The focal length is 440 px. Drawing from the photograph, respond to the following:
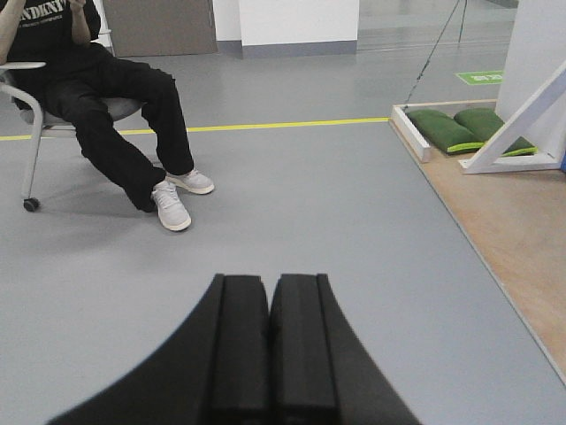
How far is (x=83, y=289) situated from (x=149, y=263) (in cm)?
21.7

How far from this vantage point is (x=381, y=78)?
10.088 feet

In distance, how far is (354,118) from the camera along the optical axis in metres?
2.509

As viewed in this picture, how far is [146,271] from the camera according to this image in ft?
4.852

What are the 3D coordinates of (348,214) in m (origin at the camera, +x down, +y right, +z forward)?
(0.081, 0.295, 1.697)

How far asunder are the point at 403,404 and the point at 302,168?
1947 mm

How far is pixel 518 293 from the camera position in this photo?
1294mm

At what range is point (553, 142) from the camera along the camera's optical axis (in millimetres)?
1889

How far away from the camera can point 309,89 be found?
2953 mm

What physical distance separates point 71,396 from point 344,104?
2.133 metres

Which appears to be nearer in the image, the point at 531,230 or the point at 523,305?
the point at 523,305

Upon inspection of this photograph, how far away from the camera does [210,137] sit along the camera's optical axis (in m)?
2.378

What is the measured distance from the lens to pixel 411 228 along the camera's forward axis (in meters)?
1.604

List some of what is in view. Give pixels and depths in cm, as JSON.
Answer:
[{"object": "seated black-clad person", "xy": [98, 98], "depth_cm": 151.0}]

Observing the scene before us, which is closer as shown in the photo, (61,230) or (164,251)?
(164,251)

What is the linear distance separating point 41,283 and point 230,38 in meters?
2.926

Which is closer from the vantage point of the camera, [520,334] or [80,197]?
[520,334]

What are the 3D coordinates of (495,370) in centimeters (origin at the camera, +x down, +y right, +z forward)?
(43.9, 55.5, 109.5)
